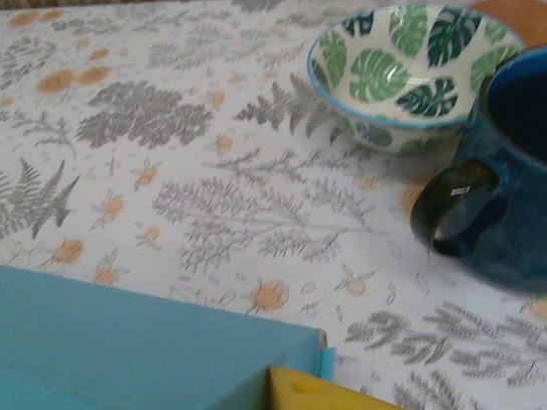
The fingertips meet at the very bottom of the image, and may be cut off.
approach-axis distance from fingertips to the leaf-patterned ceramic bowl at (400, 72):
0.238 meters
the dark blue mug distance along gripper axis:
0.073 meters
the blue paper box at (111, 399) distance (gripper tips):
0.037 meters
gripper-frame in-plane fingertip move to the leaf-patterned ceramic bowl:
right 0.126 meters / up 0.063 meters
the dark blue mug left/right of gripper:
right
